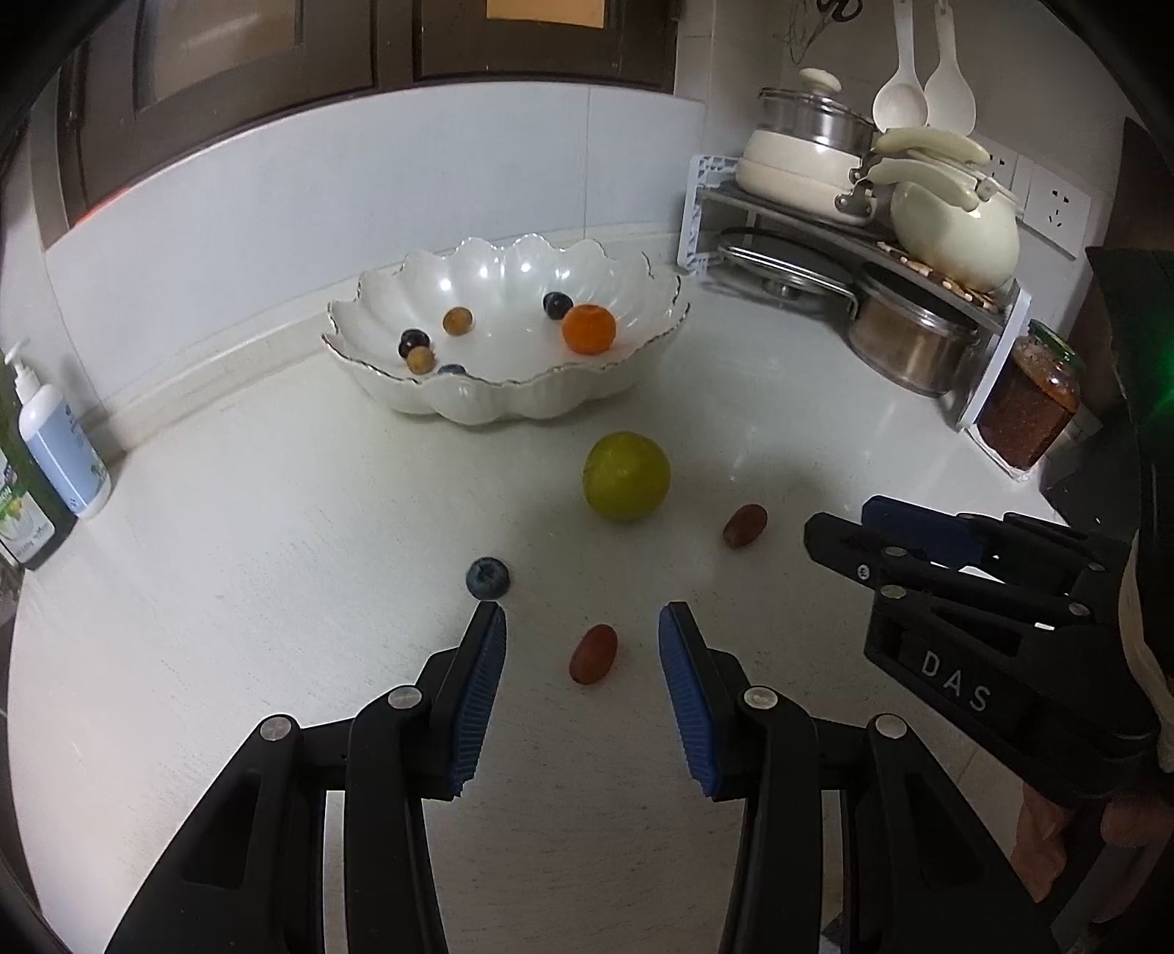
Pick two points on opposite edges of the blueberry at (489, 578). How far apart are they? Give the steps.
Real span ~ 2.2 cm
Opposite edges: (465, 578), (511, 578)
Span in pixels = 511 - 465 = 46 px
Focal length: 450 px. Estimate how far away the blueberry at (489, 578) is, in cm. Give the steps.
Depth = focal length * real span / span in pixels = 450 * 2.2 / 46 = 21.5 cm
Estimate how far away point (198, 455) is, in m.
0.287
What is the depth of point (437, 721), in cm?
7.4
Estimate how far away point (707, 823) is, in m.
0.148
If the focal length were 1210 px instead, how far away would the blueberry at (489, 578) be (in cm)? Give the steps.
Depth = focal length * real span / span in pixels = 1210 * 2.2 / 46 = 57.9 cm
